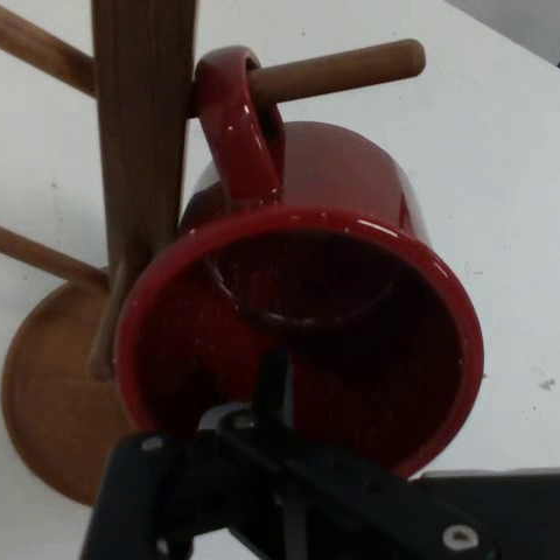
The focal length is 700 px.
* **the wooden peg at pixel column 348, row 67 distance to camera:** 17 cm
